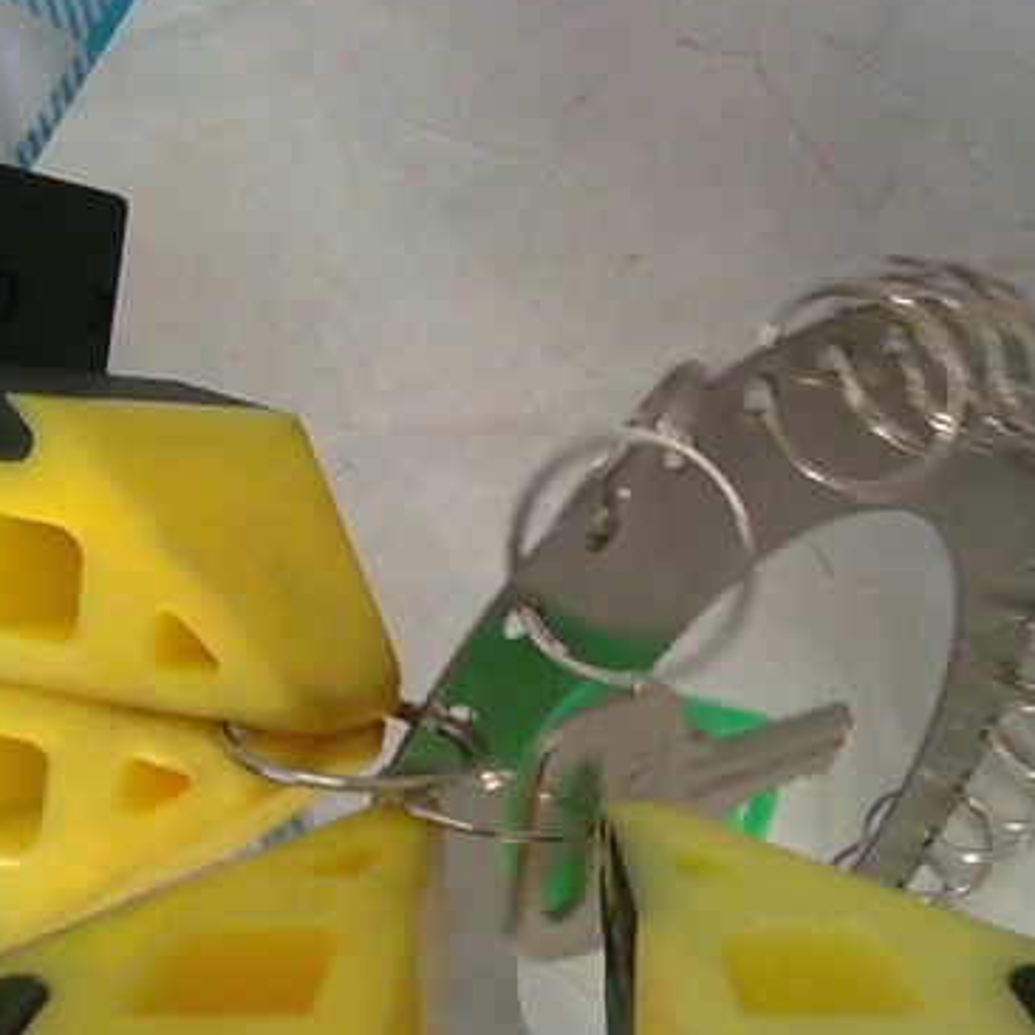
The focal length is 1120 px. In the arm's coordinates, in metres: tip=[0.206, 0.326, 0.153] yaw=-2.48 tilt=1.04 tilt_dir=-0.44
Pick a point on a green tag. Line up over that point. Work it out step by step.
Green tag: pixel (513, 685)
Where the gripper would land: (1012, 889)
Gap right in the image ≈ -0.001 m
Gap up in the image ≈ 0.015 m
Image right, in the arm's axes = (cos(yaw), sin(yaw)) = (cos(-2.48), sin(-2.48)) = (-0.789, -0.614)
Image up, in the arm's axes = (-sin(yaw), cos(yaw)) = (0.614, -0.789)
Move = gap right × image right + gap up × image up = -0.001 × (-0.789, -0.614) + 0.015 × (0.614, -0.789) = (0.010, -0.011) m
Goal = tip + move = (0.206, 0.326) + (0.010, -0.011) = (0.216, 0.315) m
Length of the move = √(0.010² + (-0.011)²) = 0.015 m
Lined up to begin with (within 0.02 m)? 0.015 < 0.02, so yes
